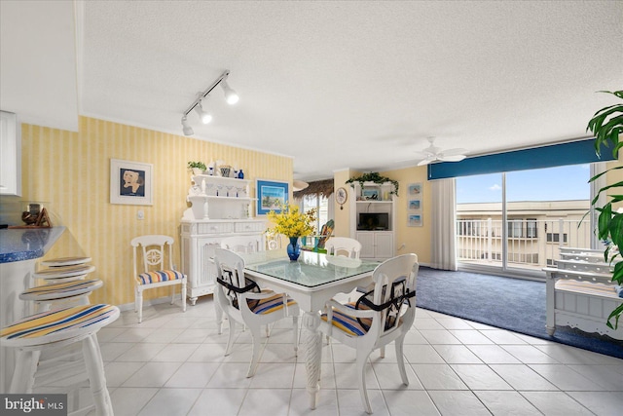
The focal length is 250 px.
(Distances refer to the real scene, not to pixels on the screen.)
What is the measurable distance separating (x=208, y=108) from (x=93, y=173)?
156 centimetres

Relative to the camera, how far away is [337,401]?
158cm

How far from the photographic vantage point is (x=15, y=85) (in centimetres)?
180

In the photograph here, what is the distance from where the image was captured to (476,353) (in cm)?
216

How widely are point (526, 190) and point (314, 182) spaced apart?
5.10 m

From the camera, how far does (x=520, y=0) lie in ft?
4.64

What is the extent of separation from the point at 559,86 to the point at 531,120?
101 centimetres

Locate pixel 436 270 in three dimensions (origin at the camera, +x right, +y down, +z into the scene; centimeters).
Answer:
(273, 136, 541)

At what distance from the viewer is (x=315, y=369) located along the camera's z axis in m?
1.52

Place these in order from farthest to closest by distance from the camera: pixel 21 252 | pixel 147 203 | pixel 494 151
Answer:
1. pixel 494 151
2. pixel 147 203
3. pixel 21 252

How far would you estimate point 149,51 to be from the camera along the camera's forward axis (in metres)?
1.83

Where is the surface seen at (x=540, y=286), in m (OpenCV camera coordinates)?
(3.78, 1.30, 4.09)

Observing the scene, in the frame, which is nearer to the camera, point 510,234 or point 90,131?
point 90,131

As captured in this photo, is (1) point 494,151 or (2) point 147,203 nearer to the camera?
(2) point 147,203

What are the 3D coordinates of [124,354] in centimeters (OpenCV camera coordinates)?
(-159, 124, 211)

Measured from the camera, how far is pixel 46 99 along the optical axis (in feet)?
6.75

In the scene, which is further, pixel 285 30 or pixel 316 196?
pixel 316 196

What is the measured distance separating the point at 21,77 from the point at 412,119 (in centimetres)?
361

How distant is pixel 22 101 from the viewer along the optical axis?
6.75 feet

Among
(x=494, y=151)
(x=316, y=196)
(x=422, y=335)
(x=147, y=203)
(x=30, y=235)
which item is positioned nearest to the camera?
(x=30, y=235)

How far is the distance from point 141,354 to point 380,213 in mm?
5355

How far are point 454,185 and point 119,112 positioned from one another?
593 centimetres

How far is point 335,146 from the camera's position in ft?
14.7
